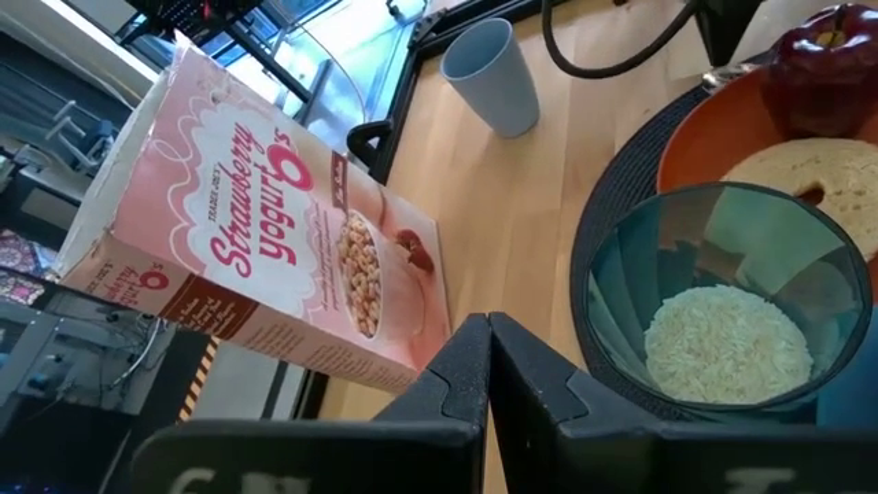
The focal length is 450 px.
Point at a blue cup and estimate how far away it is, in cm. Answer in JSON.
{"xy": [486, 73], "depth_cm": 40.9}
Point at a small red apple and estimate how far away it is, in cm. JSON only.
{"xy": [821, 70], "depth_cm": 26.0}
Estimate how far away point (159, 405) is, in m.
2.27
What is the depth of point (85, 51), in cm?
363.3
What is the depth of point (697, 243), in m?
0.21
